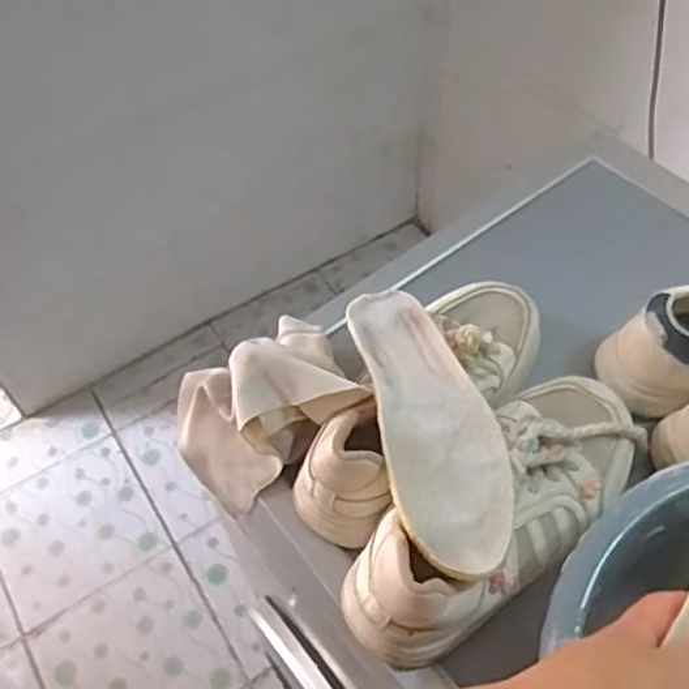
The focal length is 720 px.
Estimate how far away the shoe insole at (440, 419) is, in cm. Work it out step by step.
Edge pixels: (402, 290), (477, 579)
Actual size across the line of sight ≈ 20.7 cm
Apparent size = √((477 - 402)² + (579 - 290)²) = 299 px
Depth = focal length · actual size / apparent size = 720 · 20.7 / 299 = 49.8 cm
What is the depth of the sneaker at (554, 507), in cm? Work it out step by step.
Edge pixels: (359, 642), (621, 400)
Actual size across the line of sight ≈ 24.0 cm
Apparent size = √((621 - 359)² + (642 - 400)²) = 357 px
Depth = focal length · actual size / apparent size = 720 · 24.0 / 357 = 48.4 cm
